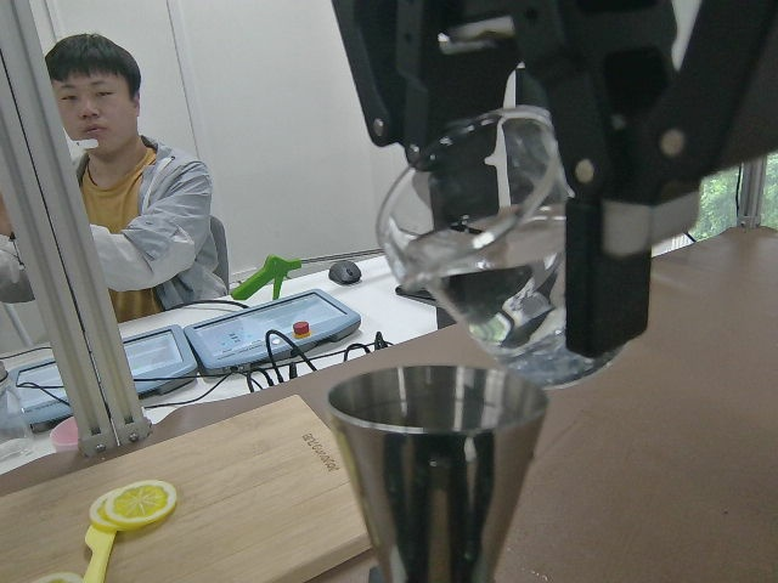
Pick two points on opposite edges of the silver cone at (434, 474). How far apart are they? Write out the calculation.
Actual size ≈ 3.4 cm
Edges: (350, 474), (524, 474)
Apparent size = 524 - 350 = 174 px
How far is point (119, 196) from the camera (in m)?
1.351
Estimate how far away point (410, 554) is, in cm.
10.8
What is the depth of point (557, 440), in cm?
55.5
